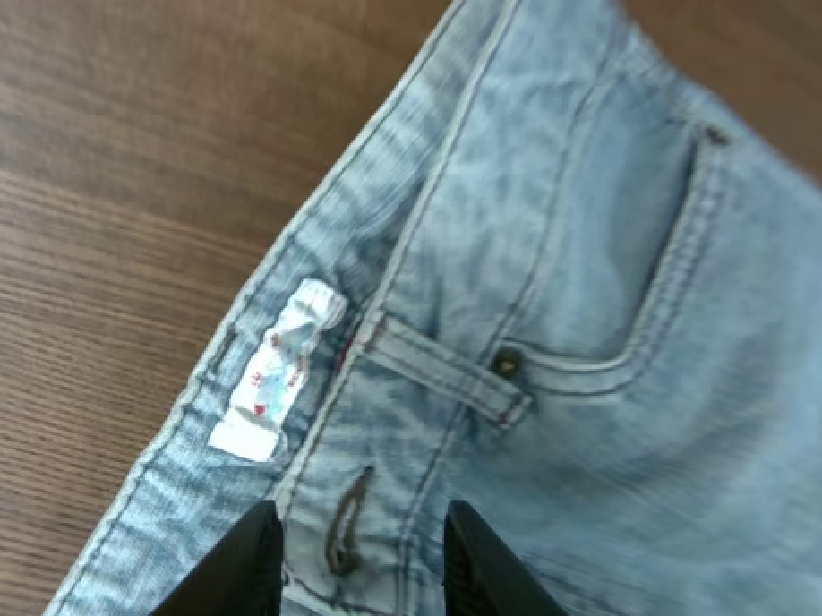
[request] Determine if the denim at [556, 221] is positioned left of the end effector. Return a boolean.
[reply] False
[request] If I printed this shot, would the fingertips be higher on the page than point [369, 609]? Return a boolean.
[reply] True
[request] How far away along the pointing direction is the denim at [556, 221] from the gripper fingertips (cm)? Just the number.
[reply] 10.7
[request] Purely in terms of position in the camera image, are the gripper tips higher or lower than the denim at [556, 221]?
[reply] Lower
